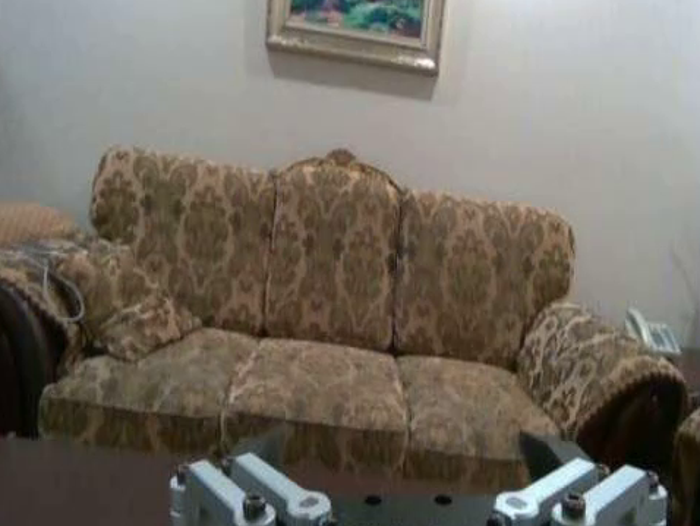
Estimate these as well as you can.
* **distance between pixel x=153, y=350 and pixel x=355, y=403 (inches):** 28.6
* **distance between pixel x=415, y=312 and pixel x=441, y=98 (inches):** 32.0
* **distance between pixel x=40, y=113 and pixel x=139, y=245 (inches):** 31.8
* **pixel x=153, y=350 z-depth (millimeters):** 1662
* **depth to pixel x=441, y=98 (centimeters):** 228.0
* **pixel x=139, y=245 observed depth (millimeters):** 2001
